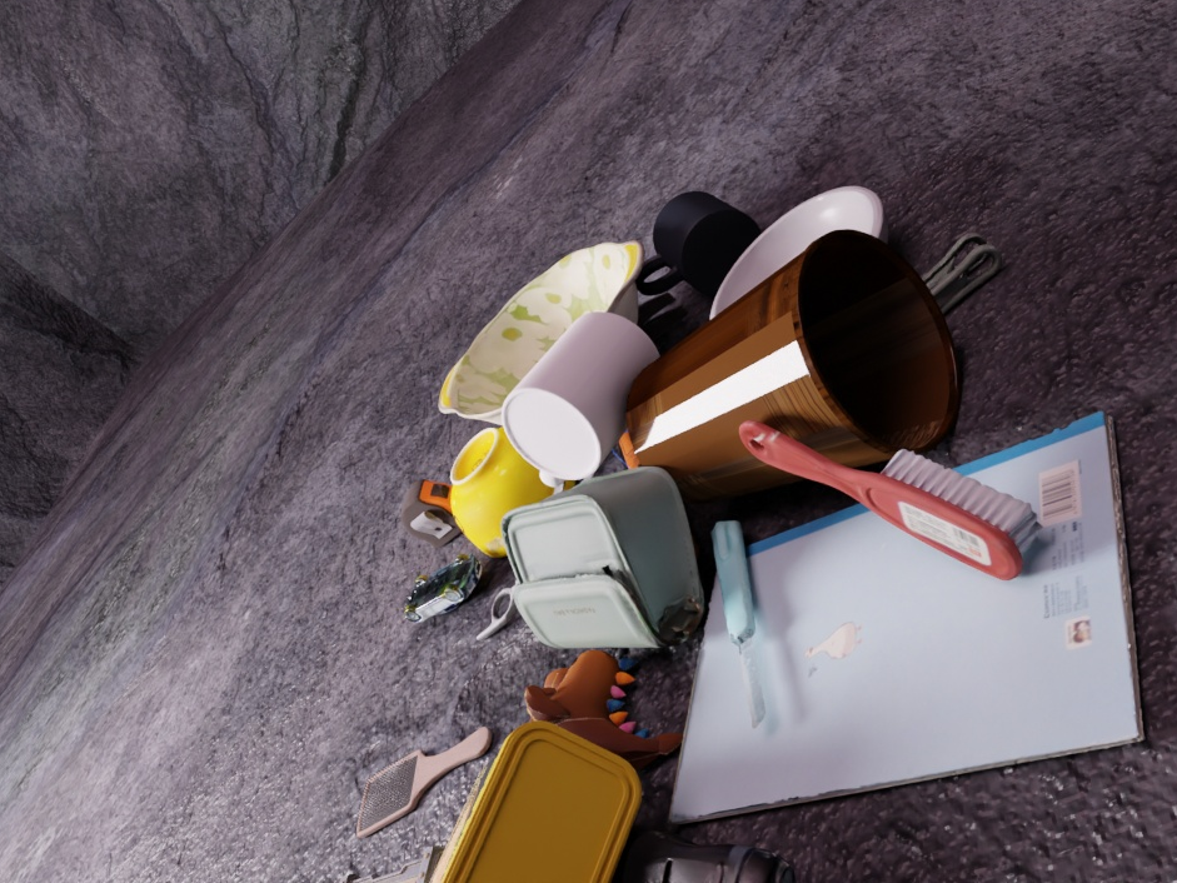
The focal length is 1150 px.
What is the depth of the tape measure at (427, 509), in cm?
102.0
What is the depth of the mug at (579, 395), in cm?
77.4
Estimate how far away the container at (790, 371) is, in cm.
69.2
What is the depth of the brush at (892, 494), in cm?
58.2
